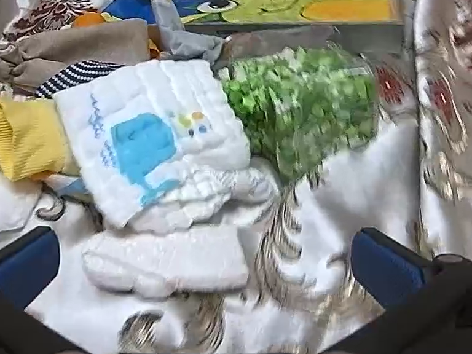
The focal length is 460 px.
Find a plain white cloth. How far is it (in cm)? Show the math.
Pixel: (169, 262)
Opposite edges: (83, 268), (245, 258)
Span in the image = sqrt((245 - 83)**2 + (268 - 258)**2) = 162 px
Actual span ~ 9.5 cm
Distance = focal length * actual span / span in the image = 460 * 9.5 / 162 = 27.0 cm
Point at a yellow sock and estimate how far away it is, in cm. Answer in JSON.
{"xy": [22, 139], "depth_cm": 27.2}
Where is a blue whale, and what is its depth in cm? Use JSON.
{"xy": [155, 142], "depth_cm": 28.8}
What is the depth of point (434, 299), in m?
0.070
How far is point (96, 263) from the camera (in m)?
0.248
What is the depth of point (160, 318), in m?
0.227
